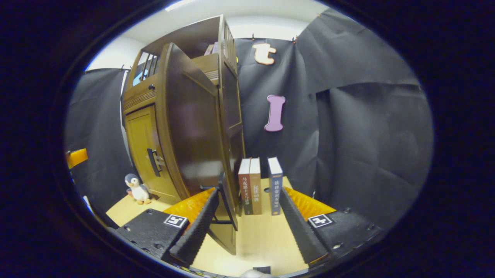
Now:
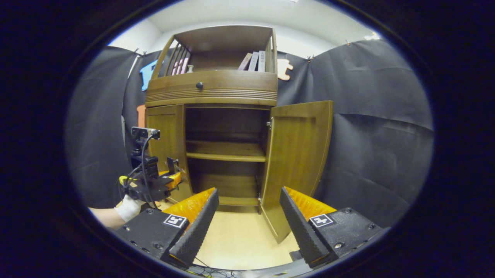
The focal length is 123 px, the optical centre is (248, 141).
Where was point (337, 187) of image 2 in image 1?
[346, 183]
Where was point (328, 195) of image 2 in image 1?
[337, 192]
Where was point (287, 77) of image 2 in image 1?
[271, 60]
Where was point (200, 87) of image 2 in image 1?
[152, 88]
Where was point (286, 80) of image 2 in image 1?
[270, 64]
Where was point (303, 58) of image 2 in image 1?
[287, 40]
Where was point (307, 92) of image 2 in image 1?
[299, 72]
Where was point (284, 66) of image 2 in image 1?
[265, 51]
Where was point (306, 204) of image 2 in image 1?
on the gripper
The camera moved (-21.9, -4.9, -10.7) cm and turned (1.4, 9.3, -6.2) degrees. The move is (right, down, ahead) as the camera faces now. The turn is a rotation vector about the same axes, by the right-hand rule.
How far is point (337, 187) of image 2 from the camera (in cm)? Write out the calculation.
Same point in image 1: (346, 183)
Lens distortion: too large to triangulate
Depth: about 67.8 cm
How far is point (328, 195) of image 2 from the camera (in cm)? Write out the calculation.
Same point in image 1: (337, 192)
Lens distortion: too large to triangulate
Depth: about 75.3 cm
